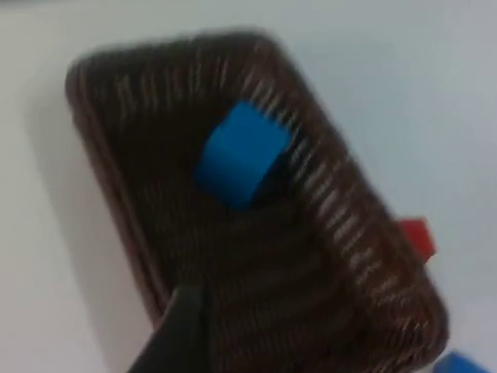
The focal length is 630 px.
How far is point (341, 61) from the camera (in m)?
0.642
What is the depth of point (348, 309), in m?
0.465
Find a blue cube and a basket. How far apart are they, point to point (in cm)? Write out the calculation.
Blue cube: at (240, 153), depth ≈ 45.7 cm
Basket: at (116, 172), depth ≈ 42.3 cm
Gap across the image ≈ 8.7 cm
Depth gap = 45.7 − 42.3 = 3.4 cm
Distance = √(gap across the image² + depth gap²) = √(8.7² + 3.4²) = 9.3 cm
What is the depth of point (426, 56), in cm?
67.4
